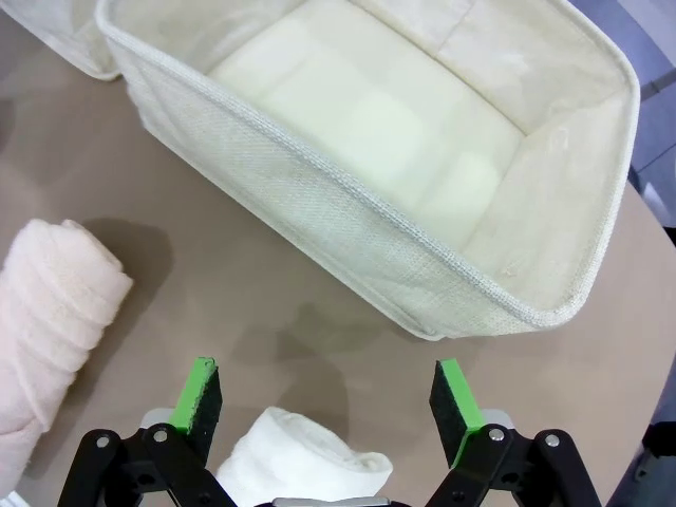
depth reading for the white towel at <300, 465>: 167 mm.
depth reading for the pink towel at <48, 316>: 166 mm.
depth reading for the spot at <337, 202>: 156 mm.
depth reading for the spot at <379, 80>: 279 mm.
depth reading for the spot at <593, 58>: 202 mm.
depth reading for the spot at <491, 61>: 267 mm.
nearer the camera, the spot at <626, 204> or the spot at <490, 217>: The spot at <490, 217>.
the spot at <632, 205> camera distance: 316 mm.
